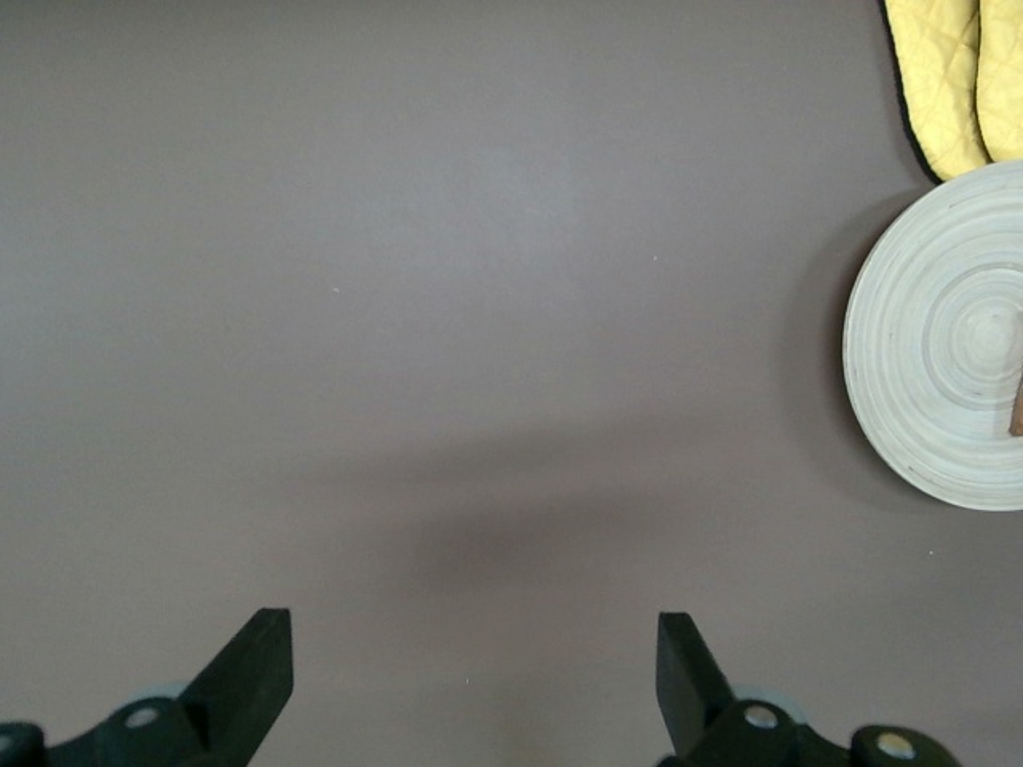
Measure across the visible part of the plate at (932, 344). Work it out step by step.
Actual size ≈ 26.0 cm
Edge pixels: (932, 190), (932, 494)
Apparent size = 494 - 190 = 304 px
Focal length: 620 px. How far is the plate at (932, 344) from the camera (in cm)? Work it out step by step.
Depth = focal length × actual size / apparent size = 620 × 26.0 / 304 = 53.0 cm
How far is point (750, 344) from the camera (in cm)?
55.3
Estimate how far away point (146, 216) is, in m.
0.530
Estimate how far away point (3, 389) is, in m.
0.549
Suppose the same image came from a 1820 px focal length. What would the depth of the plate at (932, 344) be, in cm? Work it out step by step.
Depth = focal length × actual size / apparent size = 1820 × 26.0 / 304 = 155.7 cm
